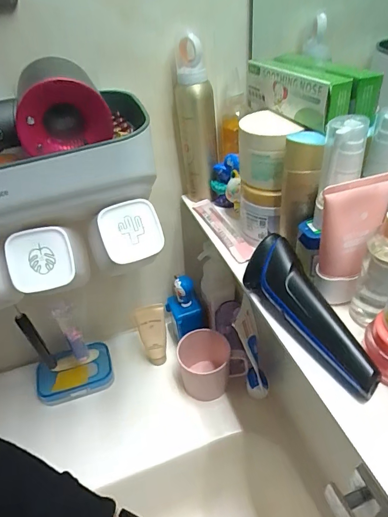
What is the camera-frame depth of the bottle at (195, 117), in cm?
46.6
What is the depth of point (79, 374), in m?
0.57
